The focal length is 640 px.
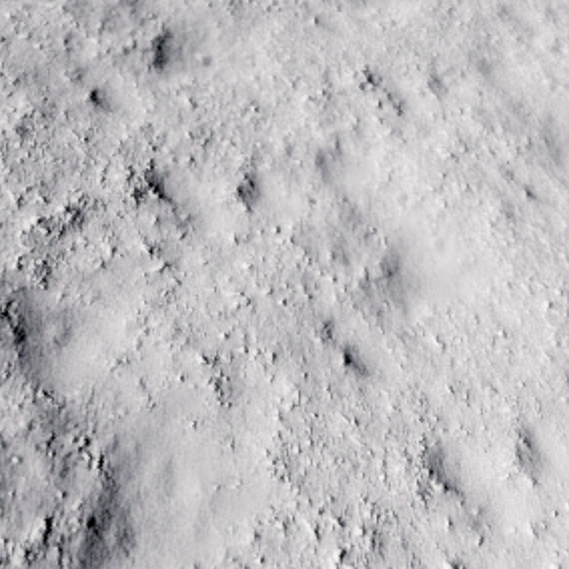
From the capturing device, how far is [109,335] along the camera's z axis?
5.88 m

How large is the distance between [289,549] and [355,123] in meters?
5.66

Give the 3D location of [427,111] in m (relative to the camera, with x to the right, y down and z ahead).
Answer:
(2.15, -2.59, 9.36)

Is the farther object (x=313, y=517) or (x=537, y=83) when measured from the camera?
(x=537, y=83)

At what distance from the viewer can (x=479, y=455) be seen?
6407 millimetres

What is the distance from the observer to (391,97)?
30.6ft

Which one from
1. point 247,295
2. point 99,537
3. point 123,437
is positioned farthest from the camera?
point 247,295

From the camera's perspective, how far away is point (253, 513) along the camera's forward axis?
5449mm

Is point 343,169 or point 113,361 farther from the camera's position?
point 343,169

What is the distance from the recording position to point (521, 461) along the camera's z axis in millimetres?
6483

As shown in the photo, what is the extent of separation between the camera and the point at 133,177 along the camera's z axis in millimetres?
6954

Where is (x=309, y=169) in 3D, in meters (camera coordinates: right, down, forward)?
(0.33, -1.45, 7.96)

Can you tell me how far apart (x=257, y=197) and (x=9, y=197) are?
261cm

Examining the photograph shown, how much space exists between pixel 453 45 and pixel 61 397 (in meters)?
8.53

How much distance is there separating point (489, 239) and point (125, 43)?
5269mm

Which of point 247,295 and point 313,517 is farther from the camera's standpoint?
point 247,295

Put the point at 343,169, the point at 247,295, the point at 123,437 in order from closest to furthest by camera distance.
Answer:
the point at 123,437, the point at 247,295, the point at 343,169

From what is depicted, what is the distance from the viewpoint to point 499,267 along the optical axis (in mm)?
7935

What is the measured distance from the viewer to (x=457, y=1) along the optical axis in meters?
11.4

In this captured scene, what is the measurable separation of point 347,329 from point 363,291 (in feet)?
1.91

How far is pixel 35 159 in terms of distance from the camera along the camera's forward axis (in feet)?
21.7

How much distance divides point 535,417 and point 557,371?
2.43 ft

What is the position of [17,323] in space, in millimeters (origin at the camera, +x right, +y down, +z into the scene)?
(-2294, 326, 5662)
